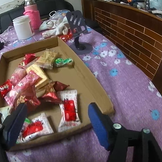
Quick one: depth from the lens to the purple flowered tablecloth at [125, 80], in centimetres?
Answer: Around 23.9 centimetres.
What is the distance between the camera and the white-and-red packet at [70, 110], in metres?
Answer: Around 0.178 metres.
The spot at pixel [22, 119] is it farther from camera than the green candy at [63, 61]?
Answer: No.
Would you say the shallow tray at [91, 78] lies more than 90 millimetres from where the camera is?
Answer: Yes.
